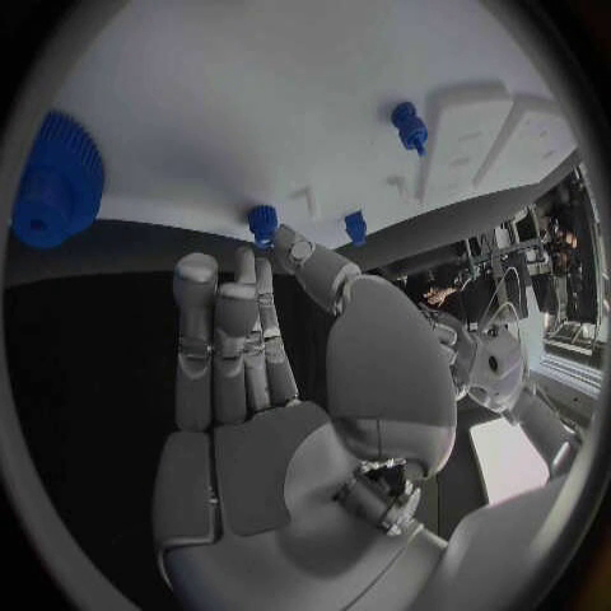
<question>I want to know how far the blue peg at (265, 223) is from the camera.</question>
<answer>11.5 centimetres.</answer>
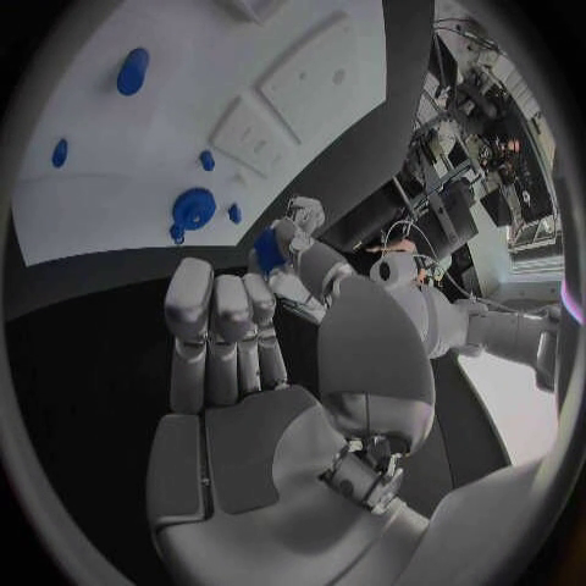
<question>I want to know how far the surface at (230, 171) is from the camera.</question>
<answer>18.5 centimetres.</answer>
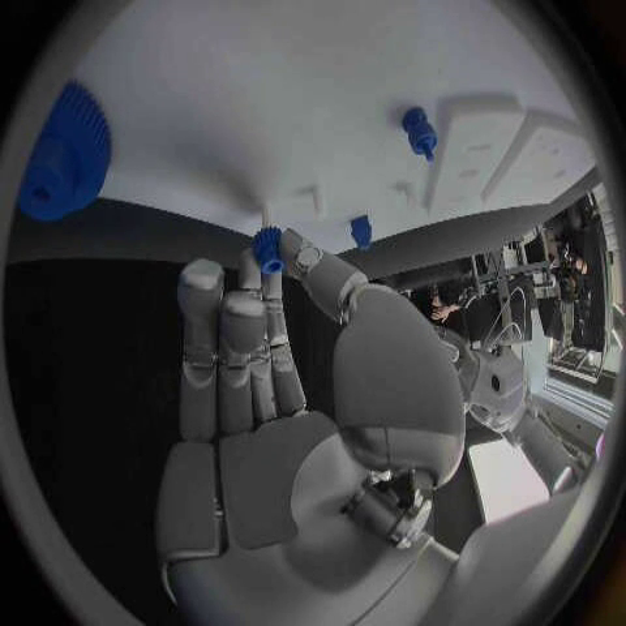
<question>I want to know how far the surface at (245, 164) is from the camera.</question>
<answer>8.0 centimetres.</answer>
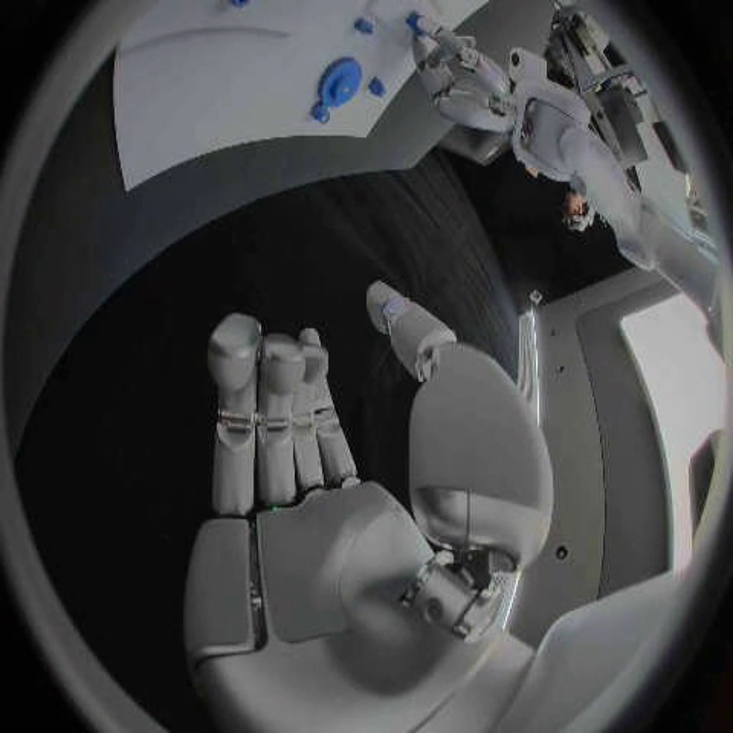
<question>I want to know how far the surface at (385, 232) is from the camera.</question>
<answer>97.0 centimetres.</answer>
